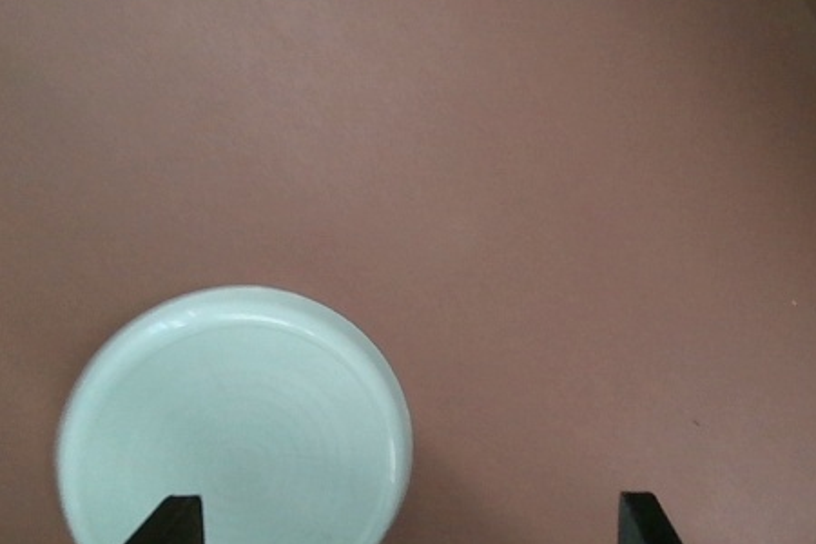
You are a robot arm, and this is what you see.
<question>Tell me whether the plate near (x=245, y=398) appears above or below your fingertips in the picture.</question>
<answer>above</answer>
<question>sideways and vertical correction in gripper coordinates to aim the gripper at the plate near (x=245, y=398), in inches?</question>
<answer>4.0 inches to the left / 1.5 inches down</answer>
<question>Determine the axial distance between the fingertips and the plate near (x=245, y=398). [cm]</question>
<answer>~20.4 centimeters</answer>
